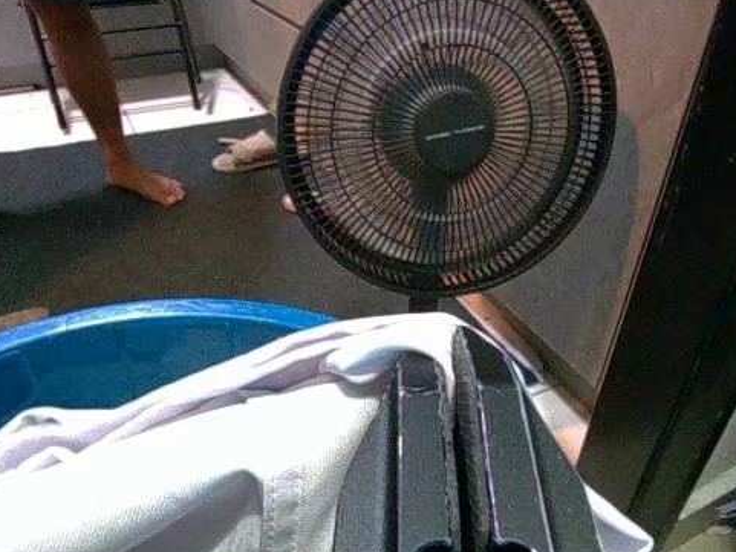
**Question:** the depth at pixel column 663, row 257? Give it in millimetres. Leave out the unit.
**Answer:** 634

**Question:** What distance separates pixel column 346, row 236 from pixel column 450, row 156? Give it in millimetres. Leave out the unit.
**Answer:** 125

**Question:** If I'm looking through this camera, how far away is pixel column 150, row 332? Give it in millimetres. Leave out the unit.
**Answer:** 280

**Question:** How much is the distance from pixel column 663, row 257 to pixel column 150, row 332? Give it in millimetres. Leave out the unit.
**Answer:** 532

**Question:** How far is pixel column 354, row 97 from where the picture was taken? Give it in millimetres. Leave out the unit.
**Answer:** 570

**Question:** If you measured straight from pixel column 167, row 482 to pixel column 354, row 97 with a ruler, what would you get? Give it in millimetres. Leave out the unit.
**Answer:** 516

